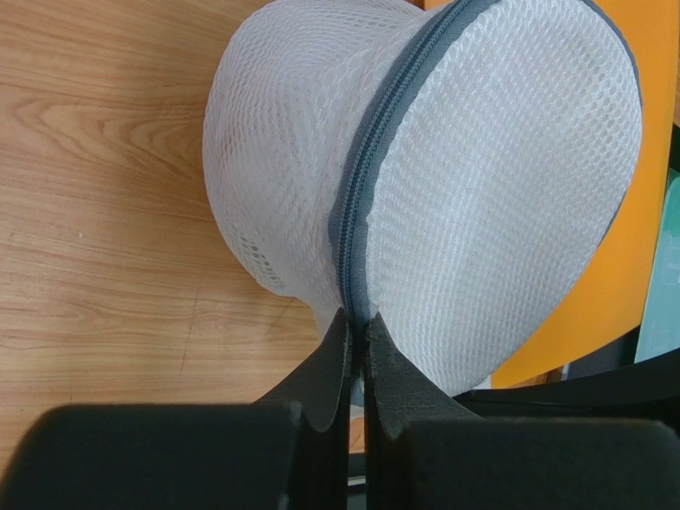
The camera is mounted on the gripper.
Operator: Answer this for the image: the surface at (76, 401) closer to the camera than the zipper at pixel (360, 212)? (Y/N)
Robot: N
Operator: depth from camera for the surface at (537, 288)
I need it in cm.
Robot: About 18.8 cm
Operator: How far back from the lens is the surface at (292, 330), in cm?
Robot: About 26.5 cm
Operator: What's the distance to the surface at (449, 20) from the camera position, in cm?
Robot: About 11.4 cm
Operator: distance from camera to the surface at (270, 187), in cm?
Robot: About 14.0 cm
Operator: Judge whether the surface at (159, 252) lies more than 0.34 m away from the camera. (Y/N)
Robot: N
